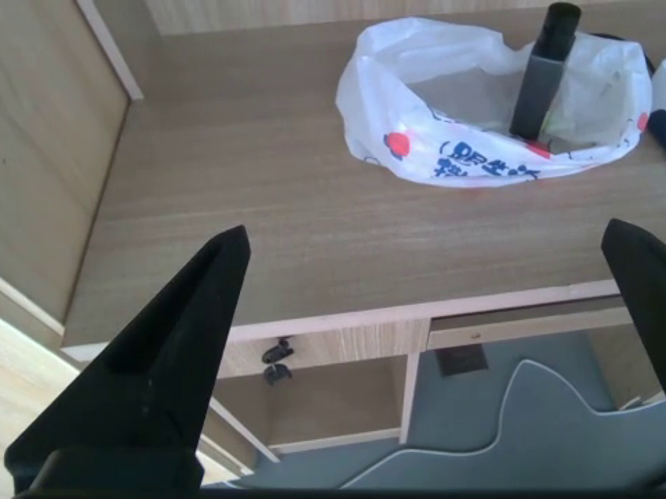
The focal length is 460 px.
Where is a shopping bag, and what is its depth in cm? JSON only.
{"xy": [410, 125], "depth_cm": 40.1}
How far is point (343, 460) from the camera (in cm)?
97.3
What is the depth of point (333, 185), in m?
0.470
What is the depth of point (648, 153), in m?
0.503
